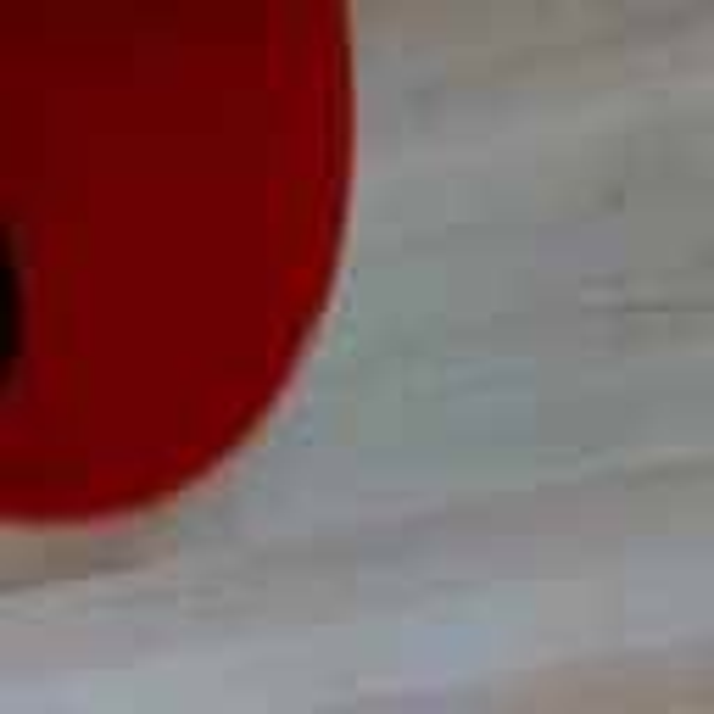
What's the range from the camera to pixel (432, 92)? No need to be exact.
15 centimeters

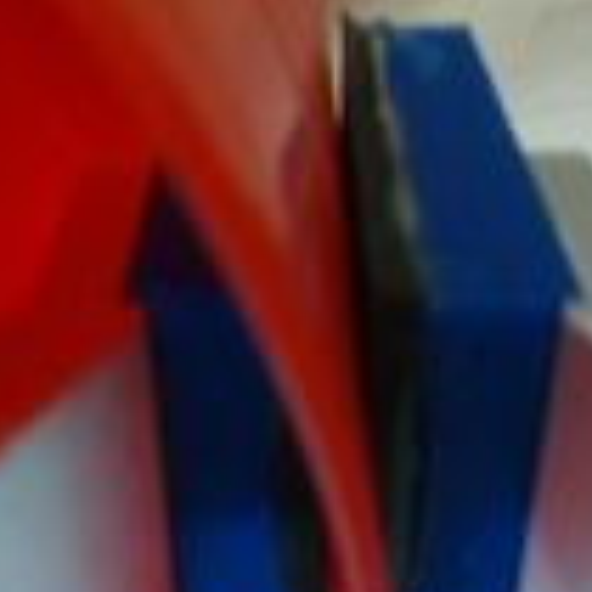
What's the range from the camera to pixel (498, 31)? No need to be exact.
12 centimeters

